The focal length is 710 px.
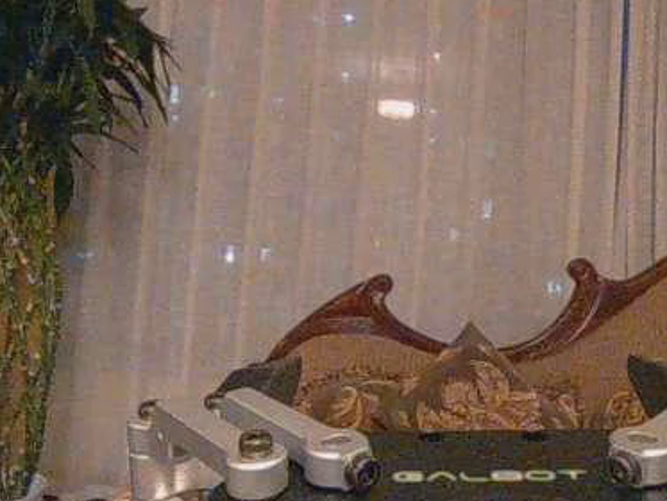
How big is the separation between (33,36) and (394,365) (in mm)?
1193

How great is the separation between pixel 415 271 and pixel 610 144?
2.856 feet

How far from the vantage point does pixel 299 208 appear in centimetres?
257.1

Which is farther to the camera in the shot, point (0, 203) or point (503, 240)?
point (503, 240)

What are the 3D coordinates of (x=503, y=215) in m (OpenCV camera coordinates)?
(0.621, -0.127, 2.532)

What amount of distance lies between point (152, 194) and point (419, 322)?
1.052m

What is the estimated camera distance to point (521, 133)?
2.516 meters

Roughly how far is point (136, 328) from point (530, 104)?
5.320 ft

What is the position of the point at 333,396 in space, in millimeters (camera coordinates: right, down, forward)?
(4, 340, 1690)

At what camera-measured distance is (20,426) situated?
201.1cm

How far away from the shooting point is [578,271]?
1.948 meters

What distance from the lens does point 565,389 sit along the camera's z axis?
1.755 meters

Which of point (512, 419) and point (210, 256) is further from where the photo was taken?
point (210, 256)

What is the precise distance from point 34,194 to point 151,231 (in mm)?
732

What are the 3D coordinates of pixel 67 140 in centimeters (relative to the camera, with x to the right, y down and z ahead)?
(-68.4, -28.8, 191.8)

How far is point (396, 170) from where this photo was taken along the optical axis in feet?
8.346

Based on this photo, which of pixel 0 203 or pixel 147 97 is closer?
pixel 0 203

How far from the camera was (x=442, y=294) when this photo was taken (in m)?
2.555

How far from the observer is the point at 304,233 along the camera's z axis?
2.572 meters

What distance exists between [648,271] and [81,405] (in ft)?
6.392

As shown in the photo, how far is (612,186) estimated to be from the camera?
99.01 inches
